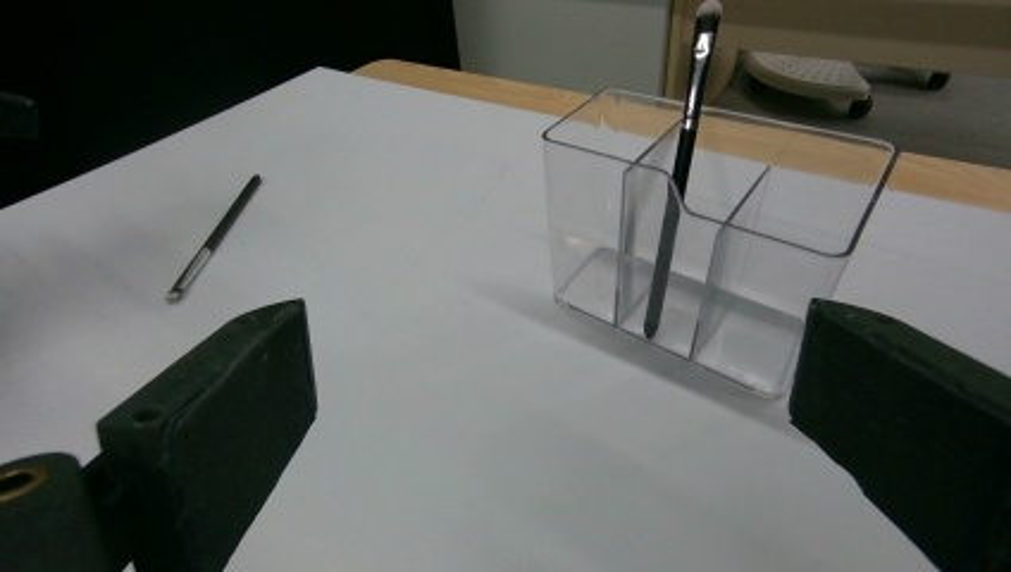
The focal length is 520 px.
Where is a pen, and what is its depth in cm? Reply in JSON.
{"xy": [199, 263], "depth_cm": 35.3}
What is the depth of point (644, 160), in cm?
21.9
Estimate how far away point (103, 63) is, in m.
0.943
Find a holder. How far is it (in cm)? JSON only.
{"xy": [788, 179], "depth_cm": 22.7}
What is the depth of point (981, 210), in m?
0.311
